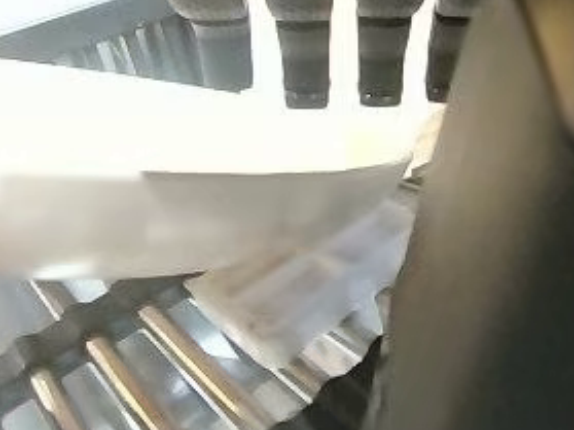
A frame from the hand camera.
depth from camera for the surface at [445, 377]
It's 6 centimeters away.

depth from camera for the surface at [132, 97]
It's 16 centimeters away.

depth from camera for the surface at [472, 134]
It's 6 centimeters away.

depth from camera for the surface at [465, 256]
It's 6 centimeters away.

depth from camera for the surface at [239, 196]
It's 10 centimeters away.

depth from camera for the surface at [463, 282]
It's 6 centimeters away.

